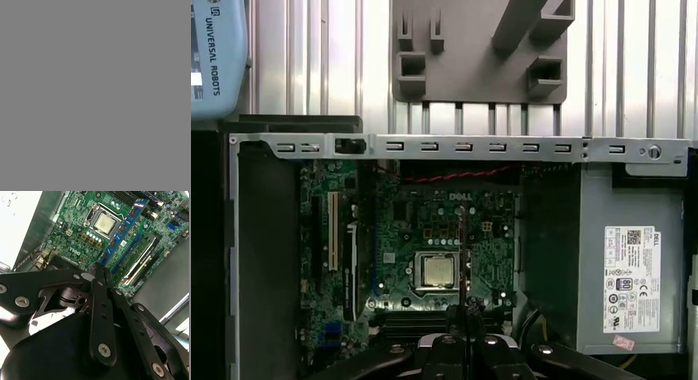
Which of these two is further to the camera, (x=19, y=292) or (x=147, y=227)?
(x=147, y=227)

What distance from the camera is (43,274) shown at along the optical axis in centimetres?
10.0

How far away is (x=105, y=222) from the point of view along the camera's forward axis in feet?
1.05

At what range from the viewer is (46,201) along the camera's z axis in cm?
21.2

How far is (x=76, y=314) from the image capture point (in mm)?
90

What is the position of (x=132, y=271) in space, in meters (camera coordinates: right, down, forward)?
(0.071, -0.027, 0.301)

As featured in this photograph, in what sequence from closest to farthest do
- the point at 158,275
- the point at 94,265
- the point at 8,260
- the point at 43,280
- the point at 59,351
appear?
the point at 59,351 → the point at 43,280 → the point at 94,265 → the point at 8,260 → the point at 158,275

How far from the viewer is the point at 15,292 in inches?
3.04

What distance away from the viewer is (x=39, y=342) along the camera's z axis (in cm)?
6.4

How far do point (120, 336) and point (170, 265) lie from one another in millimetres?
292

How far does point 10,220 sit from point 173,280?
285 millimetres

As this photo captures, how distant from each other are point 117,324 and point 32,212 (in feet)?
0.54

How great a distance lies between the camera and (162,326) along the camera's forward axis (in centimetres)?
11.4

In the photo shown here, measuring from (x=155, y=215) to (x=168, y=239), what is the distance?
6.7 centimetres

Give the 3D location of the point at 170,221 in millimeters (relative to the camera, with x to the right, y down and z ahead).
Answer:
(153, -128, 321)

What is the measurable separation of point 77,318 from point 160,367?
4.5 centimetres

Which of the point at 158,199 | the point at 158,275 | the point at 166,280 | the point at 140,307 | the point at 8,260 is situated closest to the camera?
the point at 140,307

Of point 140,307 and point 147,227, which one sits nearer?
point 140,307

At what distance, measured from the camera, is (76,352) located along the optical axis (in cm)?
6.7

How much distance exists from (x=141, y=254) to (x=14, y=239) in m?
0.20

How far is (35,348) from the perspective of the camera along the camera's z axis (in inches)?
2.39

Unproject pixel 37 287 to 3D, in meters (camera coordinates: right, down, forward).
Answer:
(-0.032, 0.001, 0.088)

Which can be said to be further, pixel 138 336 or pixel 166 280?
pixel 166 280
